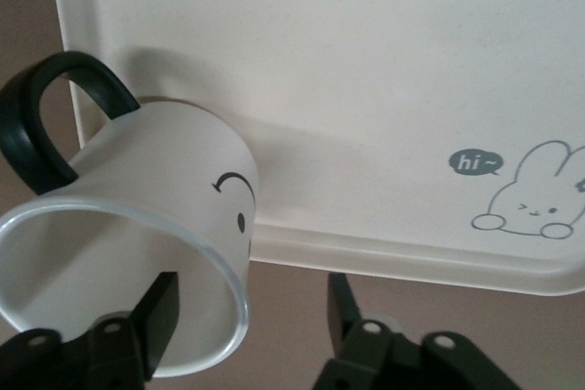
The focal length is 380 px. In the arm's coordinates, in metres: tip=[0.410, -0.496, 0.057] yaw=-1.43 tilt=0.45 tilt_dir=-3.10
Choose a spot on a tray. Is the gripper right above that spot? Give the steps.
Tray: at (370, 67)
Spot straight below the gripper: (262, 210)
Gap right in the picture ≈ 0.052 m
Gap up in the picture ≈ 0.083 m
Picture right, in the arm's axes = (cos(yaw), sin(yaw)) = (cos(-1.43), sin(-1.43)) = (0.140, -0.990)
Picture up, in the arm's axes = (-sin(yaw), cos(yaw)) = (0.990, 0.140)
Move = gap right × picture right + gap up × picture up = 0.052 × (0.140, -0.990) + 0.083 × (0.990, 0.140) = (0.089, -0.040) m
Target = tip + move = (0.410, -0.496) + (0.089, -0.040) = (0.499, -0.536) m
Distance to move = √(0.089² + (-0.040)²) = 0.098 m
Lined up (within 0.02 m)? 0.098 ≥ 0.02, so no
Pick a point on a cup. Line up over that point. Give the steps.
Cup: at (121, 238)
Spot straight below the gripper: (262, 210)
Gap right in the picture ≈ -0.069 m
Gap up in the picture ≈ 0.008 m, after correcting for the viewing angle (in raw pixels, the point is below the landing spot)
Picture right, in the arm's axes = (cos(yaw), sin(yaw)) = (cos(-1.43), sin(-1.43)) = (0.140, -0.990)
Picture up, in the arm's axes = (-sin(yaw), cos(yaw)) = (0.990, 0.140)
Move = gap right × picture right + gap up × picture up = -0.069 × (0.140, -0.990) + 0.008 × (0.990, 0.140) = (-0.002, 0.069) m
Target = tip + move = (0.410, -0.496) + (-0.002, 0.069) = (0.408, -0.427) m
Distance to move = √((-0.002)² + 0.069²) = 0.069 m
Already lined up (within 0.02 m)? 0.069 ≥ 0.02, so no
